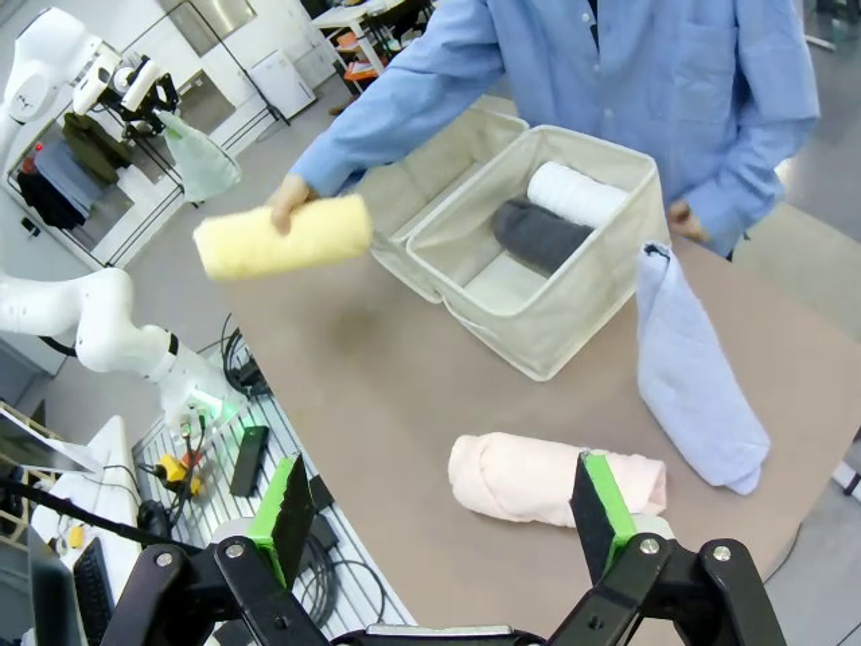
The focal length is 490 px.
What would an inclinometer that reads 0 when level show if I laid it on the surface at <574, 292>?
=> 88 deg
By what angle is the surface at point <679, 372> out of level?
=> 66 deg
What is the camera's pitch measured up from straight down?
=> 43 deg
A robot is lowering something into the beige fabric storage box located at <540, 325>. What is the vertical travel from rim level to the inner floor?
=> 5in
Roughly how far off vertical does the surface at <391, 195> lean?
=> 2 deg
